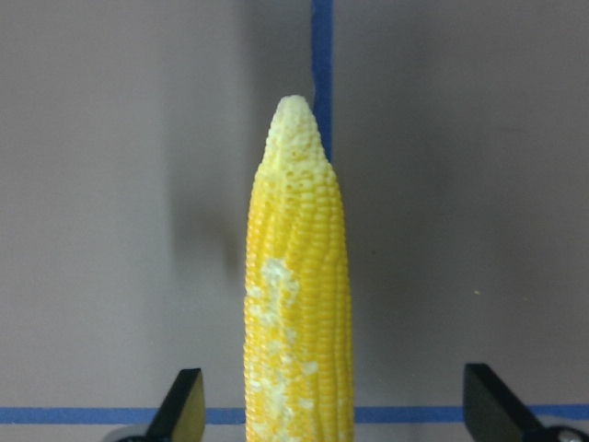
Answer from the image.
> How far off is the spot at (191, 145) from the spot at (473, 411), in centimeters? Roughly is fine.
17cm
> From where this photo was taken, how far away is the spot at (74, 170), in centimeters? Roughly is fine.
22cm
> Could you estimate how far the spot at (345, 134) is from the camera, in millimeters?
213mm
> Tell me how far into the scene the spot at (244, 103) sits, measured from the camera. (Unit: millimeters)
210mm
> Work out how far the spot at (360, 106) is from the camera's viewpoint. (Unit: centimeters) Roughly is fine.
21cm
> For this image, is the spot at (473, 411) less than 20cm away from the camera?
Yes
